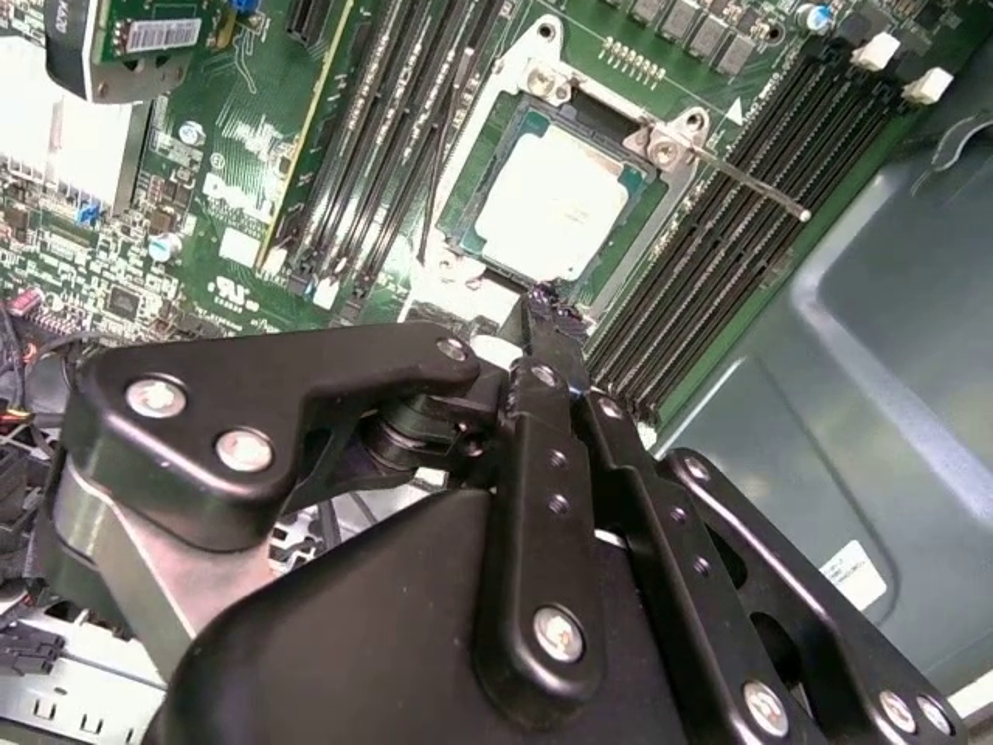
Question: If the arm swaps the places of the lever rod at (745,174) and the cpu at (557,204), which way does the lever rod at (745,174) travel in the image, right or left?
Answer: Left.

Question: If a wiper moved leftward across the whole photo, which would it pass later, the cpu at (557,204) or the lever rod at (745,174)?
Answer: The cpu.

